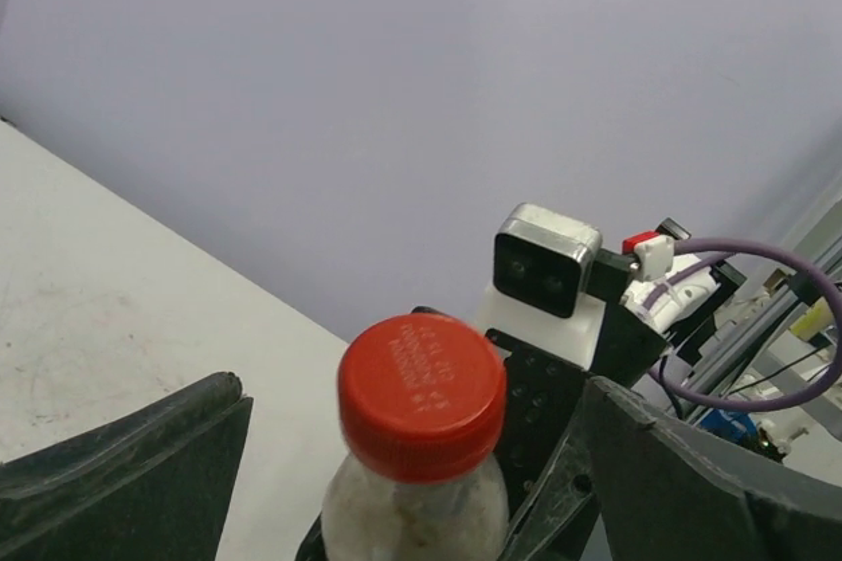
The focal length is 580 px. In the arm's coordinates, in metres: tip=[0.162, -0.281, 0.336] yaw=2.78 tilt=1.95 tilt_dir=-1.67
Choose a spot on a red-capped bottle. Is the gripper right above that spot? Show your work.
Red-capped bottle: pixel (415, 503)
Going straight down, the gripper lands at: (410, 385)
Offset right in the picture ≈ 0.015 m
Offset up in the picture ≈ -0.016 m
Picture right, in the arm's axes = (cos(yaw), sin(yaw)) = (cos(2.78), sin(2.78)) = (-0.935, 0.354)
Picture up, in the arm's axes = (-sin(yaw), cos(yaw)) = (-0.354, -0.935)
Move = offset right × picture right + offset up × picture up = 0.015 × (-0.935, 0.354) + (-0.016) × (-0.354, -0.935) = (-0.008, 0.020) m
Goal = tip + move = (0.162, -0.281) + (-0.008, 0.020) = (0.154, -0.261) m
Length of the move = √((-0.008)² + 0.020²) = 0.022 m
Lined up (within 0.02 m)? 0.022 ≥ 0.02, so no
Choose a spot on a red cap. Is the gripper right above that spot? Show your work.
Red cap: pixel (419, 367)
Going straight down, the gripper lands at: (410, 385)
Offset right in the picture ≈ -0.005 m
Offset up in the picture ≈ -0.013 m (as if seen from straight overhead; perspective puts the point's pixel above the landing spot)
Picture right, in the arm's axes = (cos(yaw), sin(yaw)) = (cos(2.78), sin(2.78)) = (-0.935, 0.354)
Picture up, in the arm's axes = (-sin(yaw), cos(yaw)) = (-0.354, -0.935)
Move = offset right × picture right + offset up × picture up = -0.005 × (-0.935, 0.354) + (-0.013) × (-0.354, -0.935) = (0.009, 0.010) m
Goal = tip + move = (0.162, -0.281) + (0.009, 0.010) = (0.171, -0.271) m
Length of the move = √(0.009² + 0.010²) = 0.013 m
Lined up (within 0.02 m)? 0.013 < 0.02, so yes
